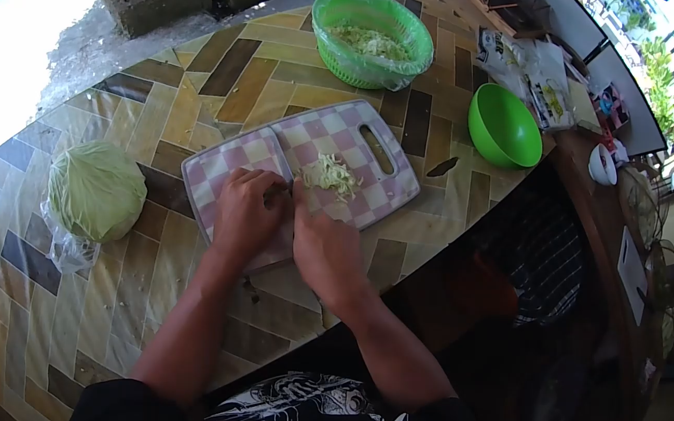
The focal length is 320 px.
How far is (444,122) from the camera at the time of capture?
63.4 cm

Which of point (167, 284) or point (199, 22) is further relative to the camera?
point (199, 22)

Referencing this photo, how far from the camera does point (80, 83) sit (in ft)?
4.743

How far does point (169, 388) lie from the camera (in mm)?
301

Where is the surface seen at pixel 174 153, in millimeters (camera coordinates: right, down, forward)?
(-260, -94, 462)

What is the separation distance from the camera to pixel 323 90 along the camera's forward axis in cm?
57.5

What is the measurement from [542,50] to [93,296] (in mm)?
1398

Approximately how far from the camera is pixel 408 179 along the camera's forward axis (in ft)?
1.783

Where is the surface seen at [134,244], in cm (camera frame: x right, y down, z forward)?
(-29.9, 5.2, 40.6)

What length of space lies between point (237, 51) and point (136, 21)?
1.677 meters

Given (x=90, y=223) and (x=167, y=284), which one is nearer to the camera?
(x=90, y=223)

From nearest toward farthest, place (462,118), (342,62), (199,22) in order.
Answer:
(342,62), (462,118), (199,22)

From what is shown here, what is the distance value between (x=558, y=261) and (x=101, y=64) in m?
2.606

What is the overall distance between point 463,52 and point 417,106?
0.298 metres

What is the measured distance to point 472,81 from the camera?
71.9 centimetres

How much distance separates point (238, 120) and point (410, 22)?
15.56 inches

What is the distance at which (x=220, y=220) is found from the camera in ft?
1.290

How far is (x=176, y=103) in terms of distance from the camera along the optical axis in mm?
489

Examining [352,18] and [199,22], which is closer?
[352,18]

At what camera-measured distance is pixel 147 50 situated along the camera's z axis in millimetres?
1652

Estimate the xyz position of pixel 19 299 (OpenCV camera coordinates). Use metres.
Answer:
(-0.511, 0.153, 0.312)

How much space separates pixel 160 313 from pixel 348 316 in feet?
0.863

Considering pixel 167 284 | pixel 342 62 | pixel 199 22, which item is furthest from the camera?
pixel 199 22
